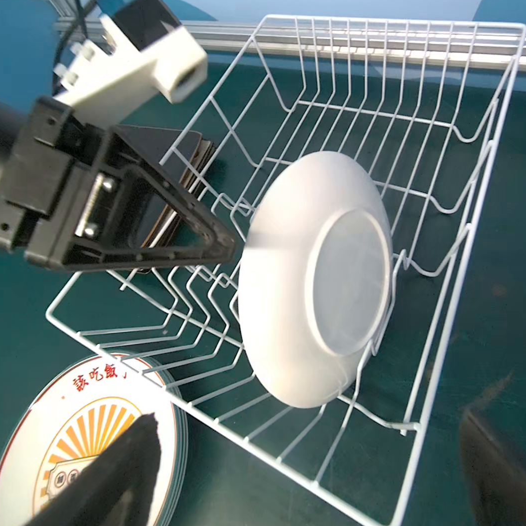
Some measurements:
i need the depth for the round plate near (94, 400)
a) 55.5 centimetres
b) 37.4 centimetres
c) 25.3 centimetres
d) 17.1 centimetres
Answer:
b)
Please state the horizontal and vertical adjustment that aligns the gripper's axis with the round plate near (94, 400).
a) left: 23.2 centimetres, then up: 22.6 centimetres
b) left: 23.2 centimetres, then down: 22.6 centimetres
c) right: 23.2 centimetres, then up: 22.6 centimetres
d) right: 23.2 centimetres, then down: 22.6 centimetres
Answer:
b)
